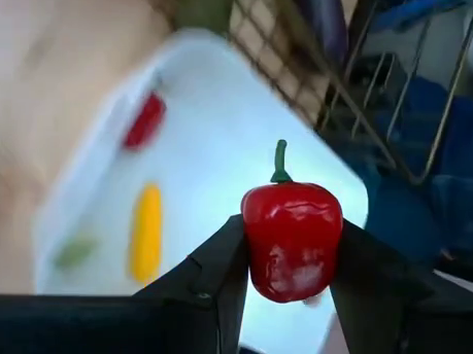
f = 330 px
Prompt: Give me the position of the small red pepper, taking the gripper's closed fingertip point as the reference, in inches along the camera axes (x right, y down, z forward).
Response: (0.1, -0.1, -1.0)

